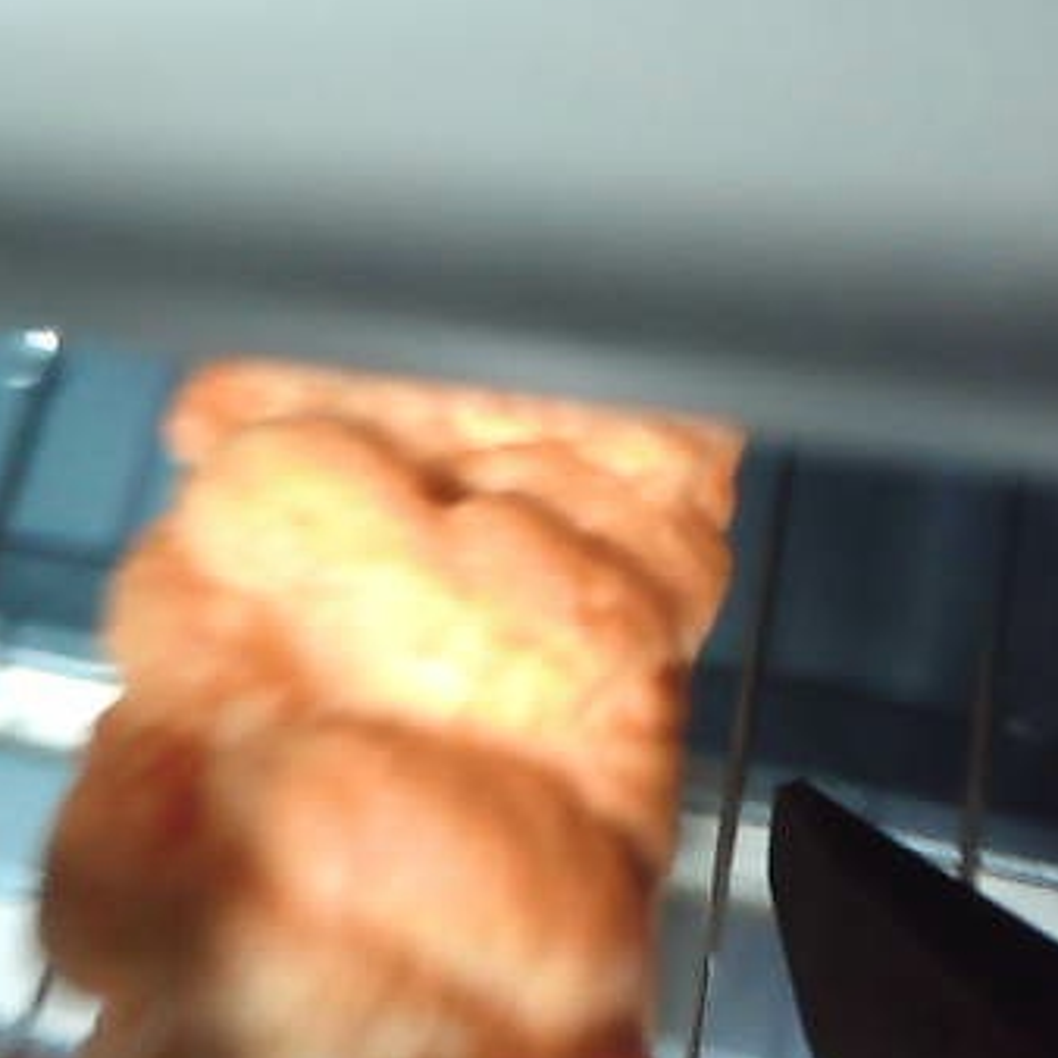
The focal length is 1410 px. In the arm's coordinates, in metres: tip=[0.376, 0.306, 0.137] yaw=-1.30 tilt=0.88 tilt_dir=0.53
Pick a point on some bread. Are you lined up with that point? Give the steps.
Bread: pixel (389, 818)
Where the gripper would land if lowered vertically: (377, 835)
Gap right in the picture ≈ 0.006 m
Gap up in the picture ≈ -0.004 m
Picture right, in the arm's axes = (cos(yaw), sin(yaw)) = (cos(-1.30), sin(-1.30)) = (0.267, -0.964)
Picture up, in the arm's axes = (-sin(yaw), cos(yaw)) = (0.964, 0.267)
Move = gap right * picture right + gap up * picture up = 0.006 * (0.267, -0.964) + (-0.004) * (0.964, 0.267) = (-0.002, -0.007) m
New position = tip + move = (0.376, 0.306) + (-0.002, -0.007) = (0.374, 0.299) m
Length of the move = sqrt((-0.002)^2 + (-0.007)^2) = 0.007 m
Lined up (within 0.02 m)? 0.007 < 0.02, so yes
